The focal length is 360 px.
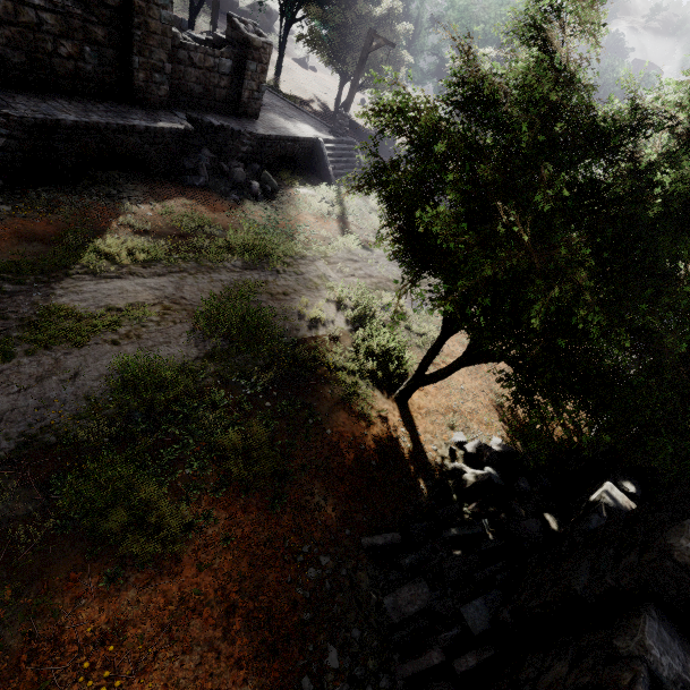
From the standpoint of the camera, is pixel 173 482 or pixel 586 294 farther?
pixel 173 482

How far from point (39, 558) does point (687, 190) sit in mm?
8223

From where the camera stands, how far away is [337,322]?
10.3 meters

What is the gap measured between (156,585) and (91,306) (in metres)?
5.32

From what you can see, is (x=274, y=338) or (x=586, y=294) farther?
(x=274, y=338)

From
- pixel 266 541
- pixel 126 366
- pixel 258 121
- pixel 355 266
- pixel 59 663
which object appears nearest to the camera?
pixel 59 663

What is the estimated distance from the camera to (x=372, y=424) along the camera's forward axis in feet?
26.0

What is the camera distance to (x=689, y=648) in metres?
3.33

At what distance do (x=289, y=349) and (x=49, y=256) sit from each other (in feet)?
17.3

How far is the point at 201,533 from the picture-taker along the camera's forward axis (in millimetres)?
5082

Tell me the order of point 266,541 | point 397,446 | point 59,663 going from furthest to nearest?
point 397,446
point 266,541
point 59,663

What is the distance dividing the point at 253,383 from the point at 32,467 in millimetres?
3551

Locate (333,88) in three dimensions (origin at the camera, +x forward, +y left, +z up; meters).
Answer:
(39.97, 1.22, 27.78)

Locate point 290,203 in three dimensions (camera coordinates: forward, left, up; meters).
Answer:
(15.13, 2.25, 5.84)

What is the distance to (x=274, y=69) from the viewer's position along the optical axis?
31350mm

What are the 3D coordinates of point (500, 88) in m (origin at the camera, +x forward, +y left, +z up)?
(4.24, -1.80, 2.96)

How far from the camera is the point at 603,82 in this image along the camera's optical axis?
3517 cm

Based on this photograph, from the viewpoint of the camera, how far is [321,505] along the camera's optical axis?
6.07m

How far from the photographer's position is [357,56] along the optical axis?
81.4ft

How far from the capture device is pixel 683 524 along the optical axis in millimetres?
3494

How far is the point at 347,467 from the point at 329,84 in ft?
152

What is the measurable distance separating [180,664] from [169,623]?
432 millimetres

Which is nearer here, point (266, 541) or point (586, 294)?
point (586, 294)
